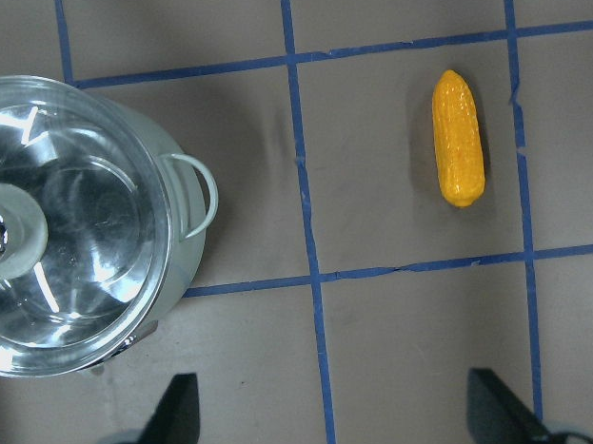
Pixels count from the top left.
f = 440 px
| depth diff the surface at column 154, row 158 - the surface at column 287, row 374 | -14.9 centimetres |
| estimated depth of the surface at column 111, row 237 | 43.9 centimetres |
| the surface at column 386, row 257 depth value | 48.3 centimetres |
